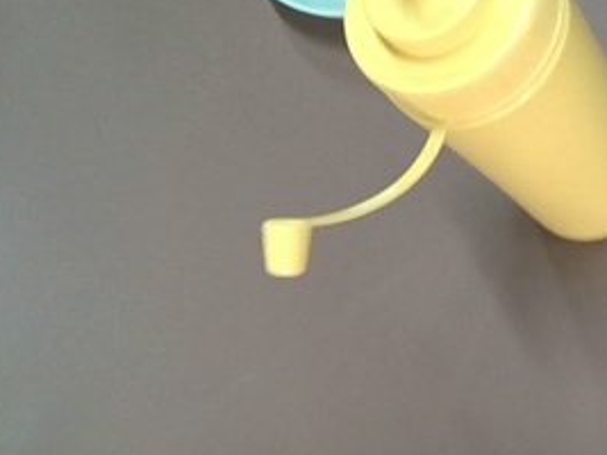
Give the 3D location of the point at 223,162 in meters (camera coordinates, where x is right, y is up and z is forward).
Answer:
(-0.042, 0.036, 0.506)

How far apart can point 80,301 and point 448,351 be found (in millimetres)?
242

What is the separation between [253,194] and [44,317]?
6.27 inches

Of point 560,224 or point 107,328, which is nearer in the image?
point 560,224

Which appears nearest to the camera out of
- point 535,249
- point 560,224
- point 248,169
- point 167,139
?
point 560,224

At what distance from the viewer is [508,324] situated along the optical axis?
1.250 ft

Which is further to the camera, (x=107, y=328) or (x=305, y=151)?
(x=107, y=328)

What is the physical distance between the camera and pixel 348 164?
1.495 feet

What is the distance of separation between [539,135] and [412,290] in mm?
161

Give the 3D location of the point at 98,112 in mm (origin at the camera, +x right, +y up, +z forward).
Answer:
(-123, 71, 578)

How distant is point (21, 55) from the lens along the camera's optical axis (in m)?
0.640

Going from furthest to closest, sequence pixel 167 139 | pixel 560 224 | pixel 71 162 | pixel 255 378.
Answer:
1. pixel 71 162
2. pixel 167 139
3. pixel 255 378
4. pixel 560 224

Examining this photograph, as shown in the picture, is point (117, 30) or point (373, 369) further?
point (117, 30)

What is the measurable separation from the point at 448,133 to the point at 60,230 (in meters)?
0.360

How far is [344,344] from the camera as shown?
428 millimetres

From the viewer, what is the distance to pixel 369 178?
44.6 centimetres

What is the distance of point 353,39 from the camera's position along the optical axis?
0.849 ft

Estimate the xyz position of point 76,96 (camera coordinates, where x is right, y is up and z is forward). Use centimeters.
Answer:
(-14.0, 8.2, 59.4)

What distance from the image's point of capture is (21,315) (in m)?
0.566

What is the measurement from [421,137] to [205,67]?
6.28 inches

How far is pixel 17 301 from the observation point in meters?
0.572

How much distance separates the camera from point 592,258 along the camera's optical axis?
36.7cm

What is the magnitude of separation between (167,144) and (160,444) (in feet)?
0.566
